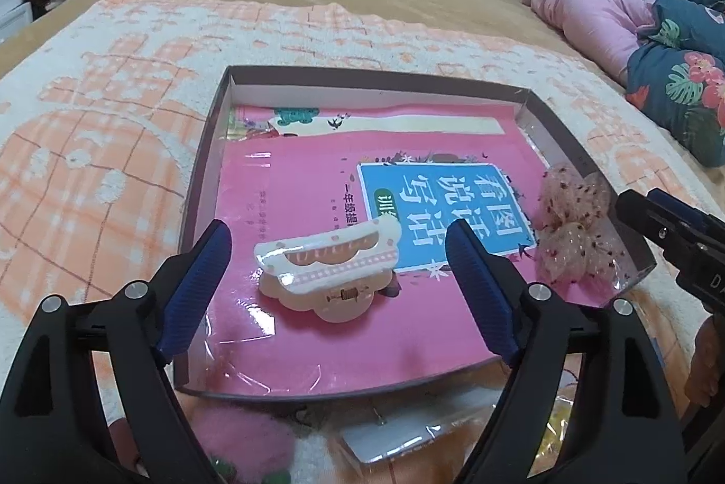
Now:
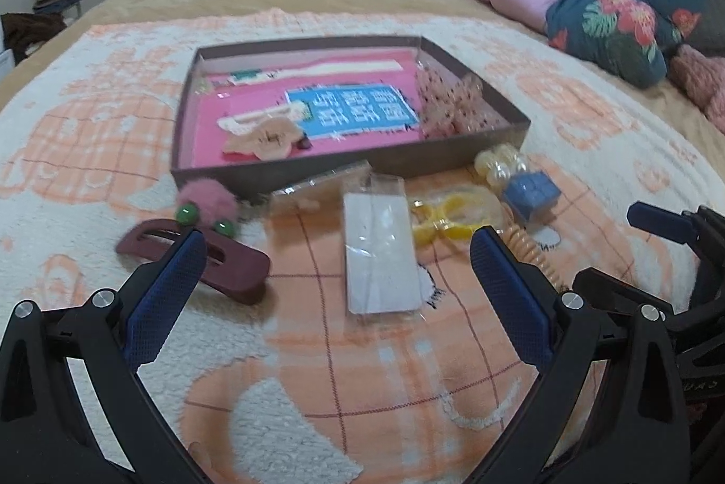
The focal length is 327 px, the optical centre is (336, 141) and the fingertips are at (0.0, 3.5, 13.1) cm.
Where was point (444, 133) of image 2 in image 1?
[573, 280]
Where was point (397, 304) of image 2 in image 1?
out of view
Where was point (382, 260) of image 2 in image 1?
out of view
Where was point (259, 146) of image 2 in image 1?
[324, 305]
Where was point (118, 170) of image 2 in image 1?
[91, 283]
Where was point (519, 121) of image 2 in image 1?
[647, 264]
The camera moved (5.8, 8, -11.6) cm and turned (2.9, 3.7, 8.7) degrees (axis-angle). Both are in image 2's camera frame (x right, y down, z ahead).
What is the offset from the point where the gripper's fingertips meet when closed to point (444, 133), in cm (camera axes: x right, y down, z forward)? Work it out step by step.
Same point in image 1: (573, 280)
Lens distortion: too large to triangulate
Depth ≈ 27.3 cm
Right of the camera ≈ 9.4 cm
Down from the camera ≈ -0.7 cm
From the fingertips = (right, down, depth) - fingertips = (9.4, -0.7, 27.3) - (0.0, 3.5, 13.1) = (9.4, -4.2, 14.2) cm
Is that point where the fingertips would close? no
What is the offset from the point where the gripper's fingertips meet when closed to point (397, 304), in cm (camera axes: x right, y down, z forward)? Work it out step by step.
Same point in image 1: out of view, so can't triangulate
Depth ≈ 15.3 cm
Right of the camera ≈ 3.2 cm
Down from the camera ≈ 8.4 cm
From the fingertips = (right, down, depth) - fingertips = (3.2, 8.4, 15.3) - (0.0, 3.5, 13.1) = (3.2, 4.9, 2.2) cm
Is that point where the fingertips would close? no
